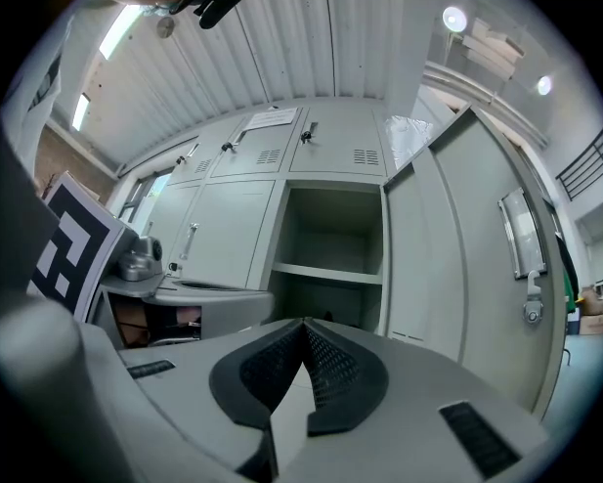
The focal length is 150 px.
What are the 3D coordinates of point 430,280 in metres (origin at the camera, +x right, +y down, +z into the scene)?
(0.178, 0.053, 0.161)

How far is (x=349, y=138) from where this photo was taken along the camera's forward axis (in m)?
0.386

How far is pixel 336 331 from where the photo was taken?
8.1 centimetres

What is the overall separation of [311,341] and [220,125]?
923 millimetres

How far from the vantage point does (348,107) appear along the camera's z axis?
18.14 inches

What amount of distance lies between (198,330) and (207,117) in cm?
242.7

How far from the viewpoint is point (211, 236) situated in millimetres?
343

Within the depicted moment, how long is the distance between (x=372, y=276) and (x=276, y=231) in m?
0.238

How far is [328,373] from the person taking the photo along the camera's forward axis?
66 millimetres

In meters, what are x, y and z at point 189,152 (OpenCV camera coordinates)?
(-0.548, -0.434, 0.553)

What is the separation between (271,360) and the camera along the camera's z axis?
0.066 metres

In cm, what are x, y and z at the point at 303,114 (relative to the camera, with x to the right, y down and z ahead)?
(0.5, -49.8, 47.6)

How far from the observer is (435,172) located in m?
0.168

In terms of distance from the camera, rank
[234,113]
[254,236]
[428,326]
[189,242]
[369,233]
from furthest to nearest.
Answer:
[234,113] > [369,233] > [189,242] > [254,236] > [428,326]

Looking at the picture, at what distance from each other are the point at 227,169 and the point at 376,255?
0.566 metres

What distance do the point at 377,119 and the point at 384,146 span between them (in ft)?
0.563

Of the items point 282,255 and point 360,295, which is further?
point 360,295

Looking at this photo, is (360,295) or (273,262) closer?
(273,262)

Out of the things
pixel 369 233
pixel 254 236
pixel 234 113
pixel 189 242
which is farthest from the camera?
pixel 234 113

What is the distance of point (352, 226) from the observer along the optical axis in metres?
0.575

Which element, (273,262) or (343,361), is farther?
(273,262)

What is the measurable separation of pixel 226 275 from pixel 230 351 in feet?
0.920

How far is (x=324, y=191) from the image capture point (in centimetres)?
36.8
